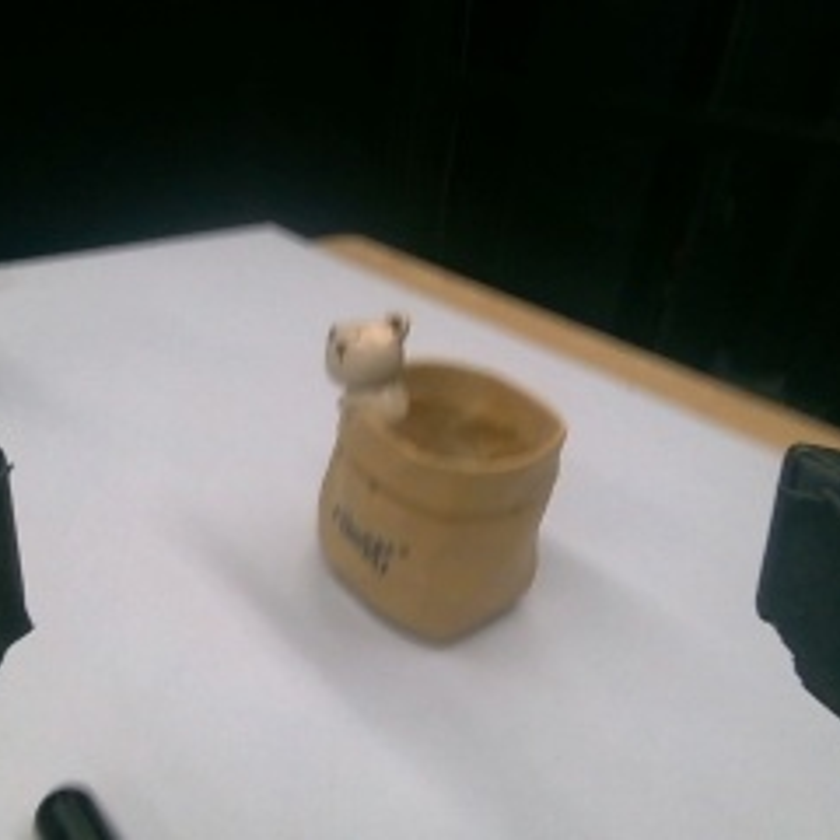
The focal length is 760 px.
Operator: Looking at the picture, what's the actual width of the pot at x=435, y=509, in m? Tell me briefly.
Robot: 0.080 m or so.
